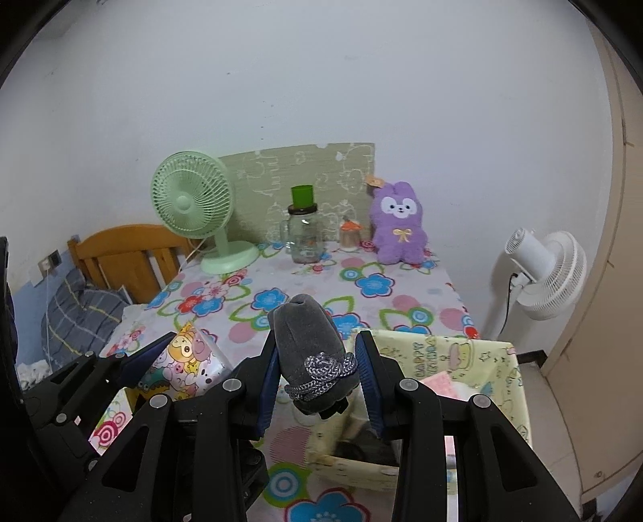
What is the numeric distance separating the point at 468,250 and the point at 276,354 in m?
0.777

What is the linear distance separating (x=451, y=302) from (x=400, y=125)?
459 millimetres

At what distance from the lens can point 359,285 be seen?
515mm

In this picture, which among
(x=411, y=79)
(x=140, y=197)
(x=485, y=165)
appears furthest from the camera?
(x=140, y=197)

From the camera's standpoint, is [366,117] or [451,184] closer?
[366,117]

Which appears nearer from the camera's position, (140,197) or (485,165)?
(485,165)

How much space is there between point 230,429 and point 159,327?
485 mm

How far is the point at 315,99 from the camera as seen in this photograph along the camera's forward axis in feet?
1.724

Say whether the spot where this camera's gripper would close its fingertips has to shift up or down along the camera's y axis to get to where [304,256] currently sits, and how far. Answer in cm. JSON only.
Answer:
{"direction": "up", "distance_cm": 8.3}

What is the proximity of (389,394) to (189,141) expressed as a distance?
31.86 inches

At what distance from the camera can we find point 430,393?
71 mm

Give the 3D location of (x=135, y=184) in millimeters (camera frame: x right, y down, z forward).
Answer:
(-669, -333, 672)

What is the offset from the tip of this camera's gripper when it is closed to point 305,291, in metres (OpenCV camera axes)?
(-0.031, -0.004, 0.385)

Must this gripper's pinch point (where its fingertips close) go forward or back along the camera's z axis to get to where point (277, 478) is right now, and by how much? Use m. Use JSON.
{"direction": "forward", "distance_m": 0.072}

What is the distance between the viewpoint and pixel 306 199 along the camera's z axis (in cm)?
54.6

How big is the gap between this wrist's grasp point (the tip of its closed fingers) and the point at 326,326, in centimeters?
2.3

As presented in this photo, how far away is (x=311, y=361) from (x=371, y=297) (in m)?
0.389

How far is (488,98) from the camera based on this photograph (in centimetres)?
43.8

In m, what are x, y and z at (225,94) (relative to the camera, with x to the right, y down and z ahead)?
(-0.265, -0.511, 0.521)

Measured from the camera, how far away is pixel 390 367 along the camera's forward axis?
9.0 cm

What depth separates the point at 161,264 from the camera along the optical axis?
80.6cm

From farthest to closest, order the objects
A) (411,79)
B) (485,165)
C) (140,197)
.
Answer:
(140,197), (485,165), (411,79)

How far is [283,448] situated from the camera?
0.771ft

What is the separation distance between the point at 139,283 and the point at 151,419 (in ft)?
3.575

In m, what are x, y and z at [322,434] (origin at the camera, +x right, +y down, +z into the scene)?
(0.003, 0.126, 0.167)

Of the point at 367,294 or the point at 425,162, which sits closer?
the point at 367,294

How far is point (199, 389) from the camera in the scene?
0.362 ft
